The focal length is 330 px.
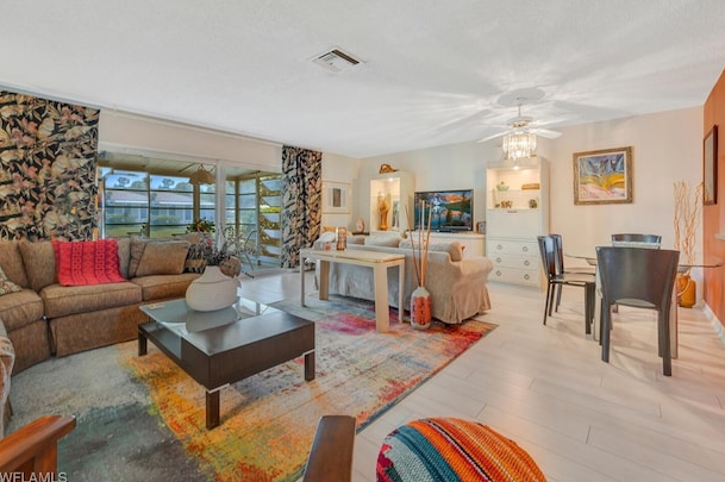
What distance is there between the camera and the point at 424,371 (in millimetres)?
2295

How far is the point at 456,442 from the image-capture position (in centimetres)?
86

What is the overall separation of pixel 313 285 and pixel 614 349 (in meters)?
3.75

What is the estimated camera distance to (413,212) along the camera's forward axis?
674 centimetres

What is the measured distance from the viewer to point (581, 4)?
2119 mm

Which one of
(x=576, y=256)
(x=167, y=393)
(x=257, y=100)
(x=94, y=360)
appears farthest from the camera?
(x=257, y=100)

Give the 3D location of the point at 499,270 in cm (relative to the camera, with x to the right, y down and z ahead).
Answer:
(225, 49, 530)

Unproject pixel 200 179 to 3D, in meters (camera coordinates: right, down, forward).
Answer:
(-2.65, -1.02, 5.37)

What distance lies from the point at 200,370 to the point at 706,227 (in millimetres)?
5525

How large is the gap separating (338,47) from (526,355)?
294 centimetres

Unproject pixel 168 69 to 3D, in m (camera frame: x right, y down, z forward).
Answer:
(-1.84, -1.63, 3.11)

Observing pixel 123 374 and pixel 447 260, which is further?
pixel 447 260

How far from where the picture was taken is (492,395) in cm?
201

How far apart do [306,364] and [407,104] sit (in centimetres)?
326

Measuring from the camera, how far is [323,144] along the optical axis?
632 centimetres

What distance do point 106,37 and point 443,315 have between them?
12.2ft

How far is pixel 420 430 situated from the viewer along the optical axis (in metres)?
0.92

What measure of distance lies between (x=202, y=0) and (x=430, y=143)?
4.66 metres

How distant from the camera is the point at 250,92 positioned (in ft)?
12.1

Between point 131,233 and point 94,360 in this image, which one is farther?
point 131,233

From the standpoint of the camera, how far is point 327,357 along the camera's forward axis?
2525 mm

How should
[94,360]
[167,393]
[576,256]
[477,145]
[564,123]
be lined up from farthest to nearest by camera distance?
[477,145]
[564,123]
[576,256]
[94,360]
[167,393]

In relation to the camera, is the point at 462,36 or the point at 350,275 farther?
the point at 350,275
